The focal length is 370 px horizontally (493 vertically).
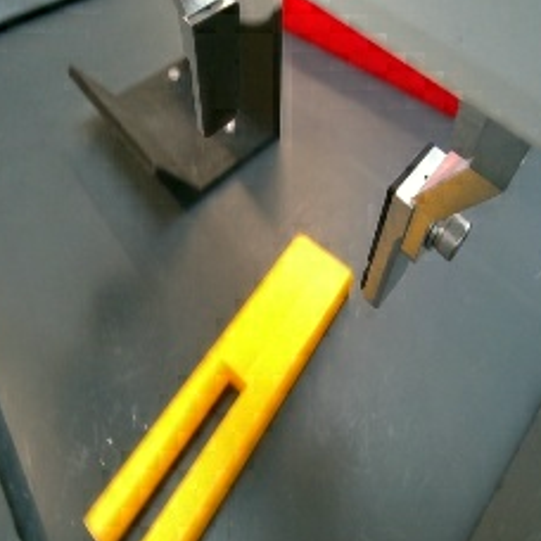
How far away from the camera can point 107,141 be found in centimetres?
28.8

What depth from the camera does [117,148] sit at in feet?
0.931

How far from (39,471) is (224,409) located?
8.8 cm

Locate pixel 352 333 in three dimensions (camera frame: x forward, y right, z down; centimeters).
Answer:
(20.6, 4.5, 2.6)

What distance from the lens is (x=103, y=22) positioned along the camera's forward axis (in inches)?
15.11

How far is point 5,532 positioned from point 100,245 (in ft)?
0.419

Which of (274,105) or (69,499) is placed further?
(274,105)

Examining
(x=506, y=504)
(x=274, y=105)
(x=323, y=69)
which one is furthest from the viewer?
(x=323, y=69)

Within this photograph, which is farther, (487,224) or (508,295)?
(487,224)

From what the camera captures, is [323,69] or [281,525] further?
[323,69]

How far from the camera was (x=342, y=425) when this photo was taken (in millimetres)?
182

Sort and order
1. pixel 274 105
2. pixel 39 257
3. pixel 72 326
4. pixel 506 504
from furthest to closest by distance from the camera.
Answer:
1. pixel 274 105
2. pixel 39 257
3. pixel 72 326
4. pixel 506 504

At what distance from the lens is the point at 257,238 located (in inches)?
9.42

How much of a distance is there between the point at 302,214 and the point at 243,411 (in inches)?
4.54

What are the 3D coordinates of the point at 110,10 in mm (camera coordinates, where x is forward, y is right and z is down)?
(397, -175, -213)

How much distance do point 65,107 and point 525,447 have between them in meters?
0.361

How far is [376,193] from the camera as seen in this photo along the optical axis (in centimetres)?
25.9

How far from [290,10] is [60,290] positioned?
0.280 meters

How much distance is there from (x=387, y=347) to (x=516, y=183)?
0.491ft

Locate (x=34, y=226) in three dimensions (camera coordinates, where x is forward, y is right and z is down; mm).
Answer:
(245, -158, -22)

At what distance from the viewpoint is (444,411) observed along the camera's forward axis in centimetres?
18.5

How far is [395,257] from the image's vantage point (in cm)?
11.6

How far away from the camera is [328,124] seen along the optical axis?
0.975 ft
